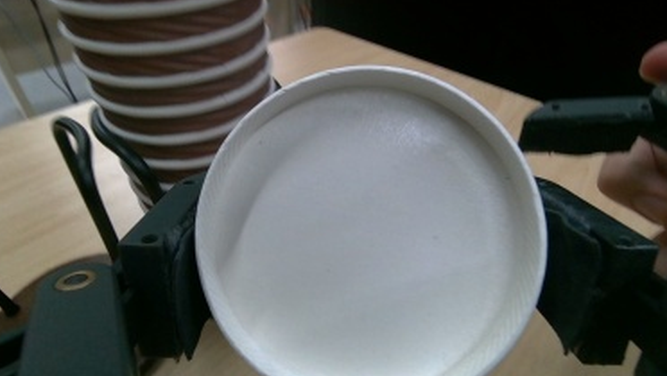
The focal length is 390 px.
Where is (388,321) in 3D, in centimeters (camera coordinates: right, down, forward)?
(1.1, 2.7, 7.8)

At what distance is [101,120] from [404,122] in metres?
0.162

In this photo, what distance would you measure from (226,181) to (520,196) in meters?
0.059

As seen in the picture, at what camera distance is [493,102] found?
490mm

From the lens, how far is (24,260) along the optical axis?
0.919 ft

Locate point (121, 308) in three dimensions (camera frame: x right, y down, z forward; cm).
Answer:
(-3.4, 1.9, 6.1)

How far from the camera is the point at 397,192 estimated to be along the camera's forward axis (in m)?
0.082

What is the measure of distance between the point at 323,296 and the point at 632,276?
0.056 metres

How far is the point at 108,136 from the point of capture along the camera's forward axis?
17.3cm

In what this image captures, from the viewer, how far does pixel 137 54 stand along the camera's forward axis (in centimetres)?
14.4

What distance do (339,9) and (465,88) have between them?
3.893ft

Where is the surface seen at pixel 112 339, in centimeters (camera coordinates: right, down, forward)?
(-3.2, 2.2, 5.4)

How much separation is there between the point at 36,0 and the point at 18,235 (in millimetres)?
1279

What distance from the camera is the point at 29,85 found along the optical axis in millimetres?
1444

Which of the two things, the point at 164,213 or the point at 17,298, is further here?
the point at 17,298

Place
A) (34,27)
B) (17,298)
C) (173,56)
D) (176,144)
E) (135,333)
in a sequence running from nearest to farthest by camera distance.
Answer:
1. (135,333)
2. (173,56)
3. (176,144)
4. (17,298)
5. (34,27)

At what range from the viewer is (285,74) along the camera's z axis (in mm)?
542

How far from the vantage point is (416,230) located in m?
0.081

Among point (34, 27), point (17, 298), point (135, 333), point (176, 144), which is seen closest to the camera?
point (135, 333)

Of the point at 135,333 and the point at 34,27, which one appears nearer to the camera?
the point at 135,333

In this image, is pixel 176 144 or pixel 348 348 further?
pixel 176 144

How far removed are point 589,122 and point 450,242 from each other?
10.3 cm

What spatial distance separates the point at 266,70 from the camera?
7.35 inches
